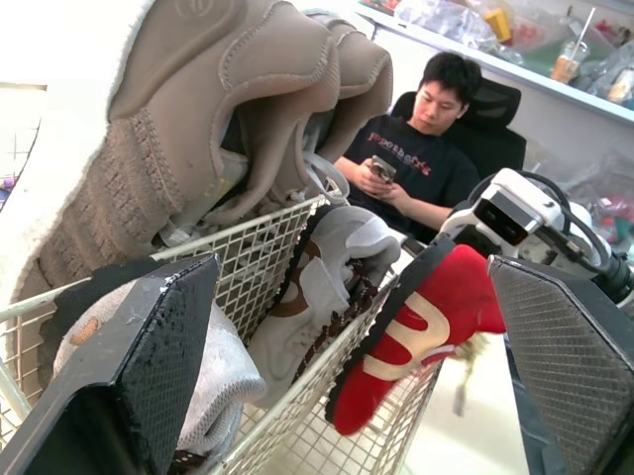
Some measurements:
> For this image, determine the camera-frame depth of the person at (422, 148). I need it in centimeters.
127.7 centimeters
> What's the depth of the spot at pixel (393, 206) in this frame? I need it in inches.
45.2 inches
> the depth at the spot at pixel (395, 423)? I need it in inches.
14.4 inches
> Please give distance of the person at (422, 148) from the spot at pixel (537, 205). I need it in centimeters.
106.0 centimeters
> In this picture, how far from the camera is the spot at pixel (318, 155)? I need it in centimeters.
25.4 centimeters
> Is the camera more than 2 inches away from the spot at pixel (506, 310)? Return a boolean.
True
